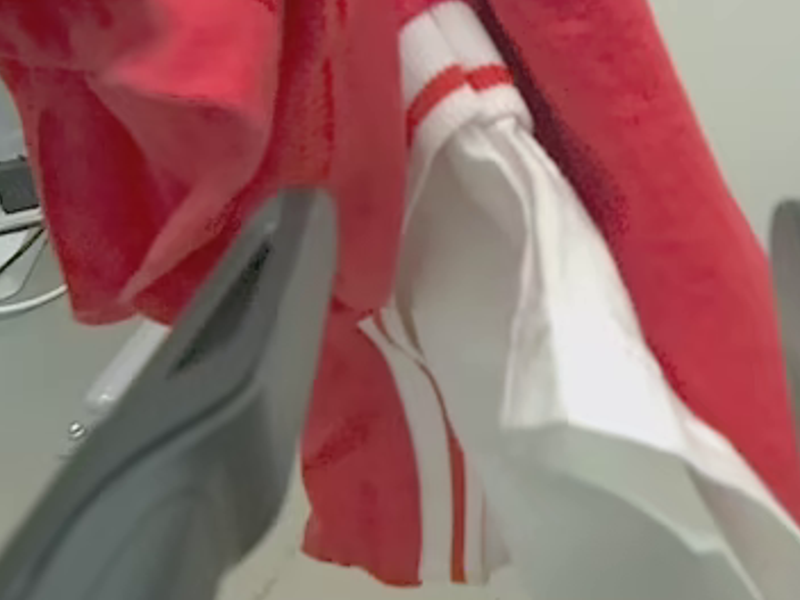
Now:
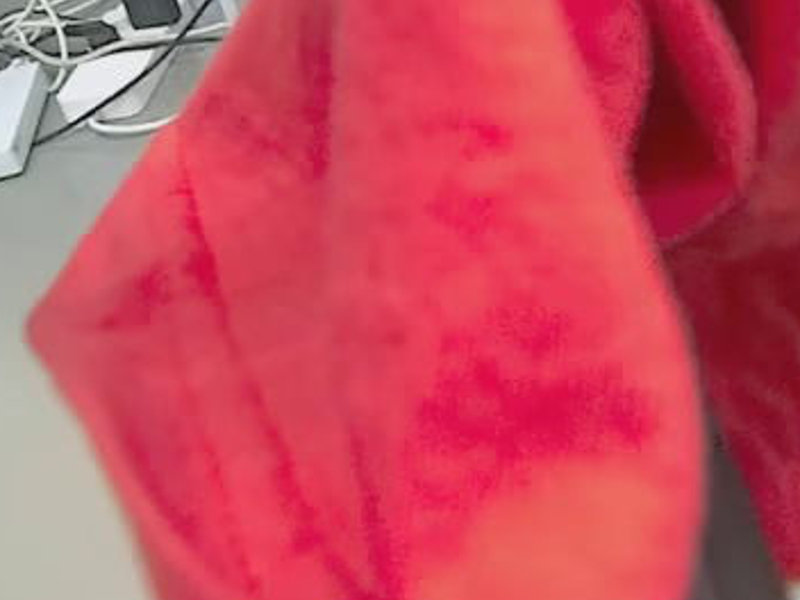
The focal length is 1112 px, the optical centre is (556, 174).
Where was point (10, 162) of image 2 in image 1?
out of view
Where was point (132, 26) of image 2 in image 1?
[4, 210]
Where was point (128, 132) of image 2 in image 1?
[7, 312]
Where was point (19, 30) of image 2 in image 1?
out of view
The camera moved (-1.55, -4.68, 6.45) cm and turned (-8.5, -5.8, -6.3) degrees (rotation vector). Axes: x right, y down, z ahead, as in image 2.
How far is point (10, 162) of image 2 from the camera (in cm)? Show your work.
In image 1: out of view, so can't triangulate
Depth ≈ 117.9 cm
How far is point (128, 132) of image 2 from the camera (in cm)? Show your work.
In image 1: (7, 312)
Lens distortion: small
Corrected for the turn = (7, 312) rotated by (8.5, 5.8, 6.3) degrees = (140, 92)
Shift in y = 92 - 132 = -40 px
Pixels from centre = 92 - 174 = -82 px
Depth = (focal length × move down - pixels from centre × move ahead) / shift = (1112 × (-4.68) - (-82) × 6.45) / (-40) = (-5204.16 - (-528.9)) / (-40) = -4675.26 / (-40) = 116.9 cm
